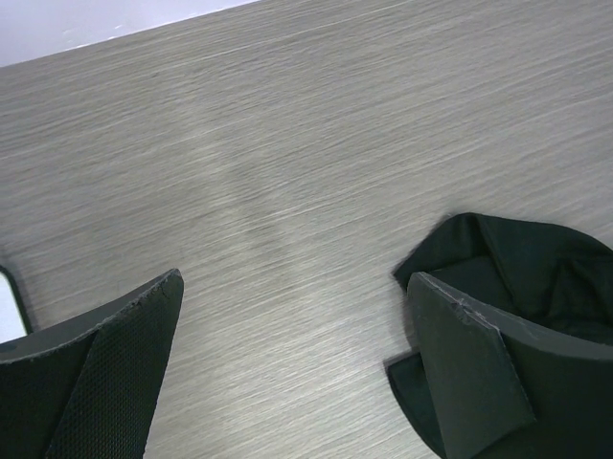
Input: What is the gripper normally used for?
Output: It is used for grasping and holding objects.
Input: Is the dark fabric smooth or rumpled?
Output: The dark fabric is rumpled, with visible folds.
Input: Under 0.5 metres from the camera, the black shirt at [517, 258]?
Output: Yes
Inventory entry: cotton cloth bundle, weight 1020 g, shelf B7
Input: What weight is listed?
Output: 1020 g
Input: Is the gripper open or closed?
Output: The gripper is open, with a wide gap between its fingers.
